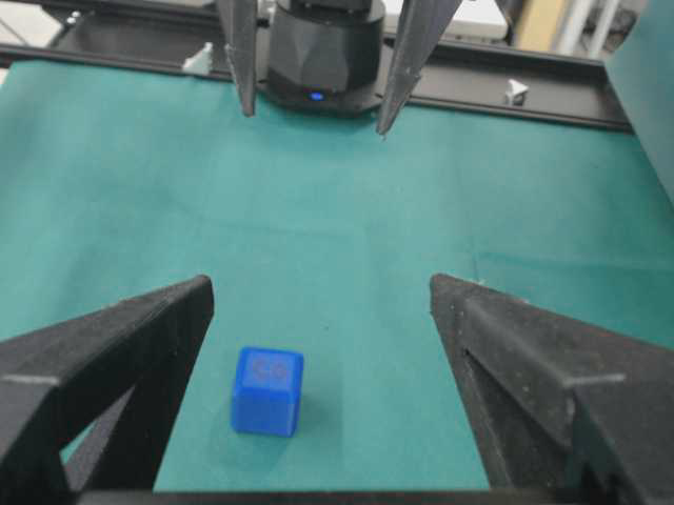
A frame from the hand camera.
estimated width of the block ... 40 millimeters
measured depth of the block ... 399 millimeters
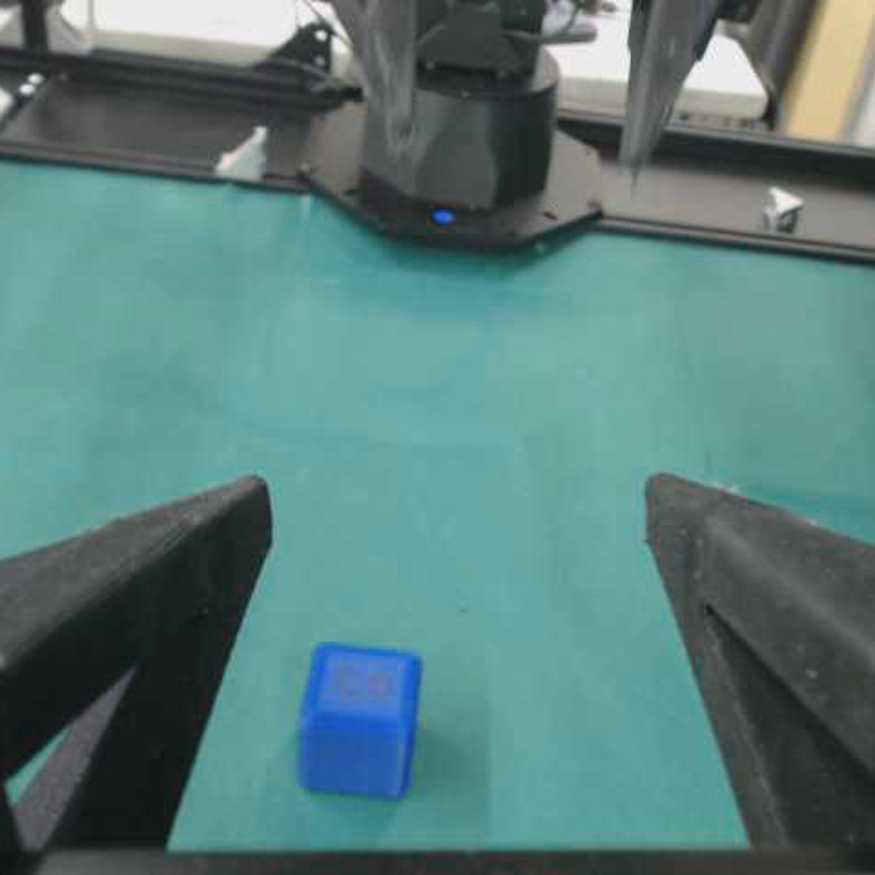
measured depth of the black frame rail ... 868 millimeters
